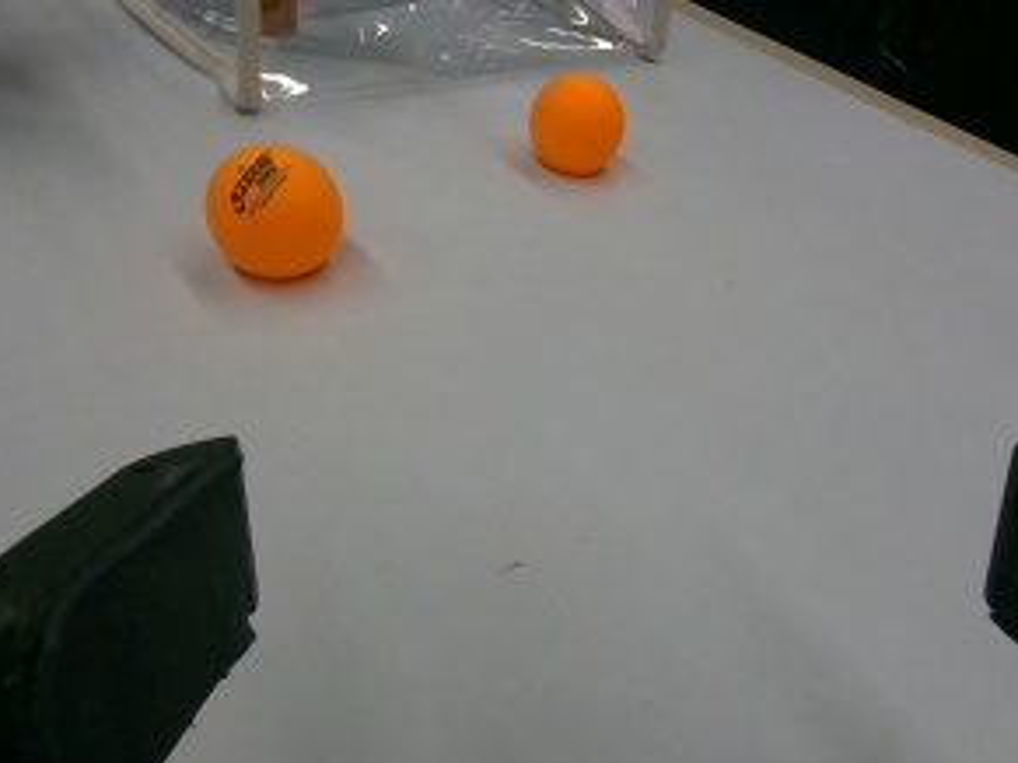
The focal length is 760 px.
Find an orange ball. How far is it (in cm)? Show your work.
Location: (274, 208)
Endpoints: (208, 211), (341, 211)
Size in the image = 341 - 208 = 133 px
True size ≈ 3.7 cm
Distance = focal length × true size / size in the image = 760 × 3.7 / 133 = 21.1 cm
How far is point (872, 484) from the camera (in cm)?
21.4
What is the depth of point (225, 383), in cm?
20.3
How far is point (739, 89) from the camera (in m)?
0.432
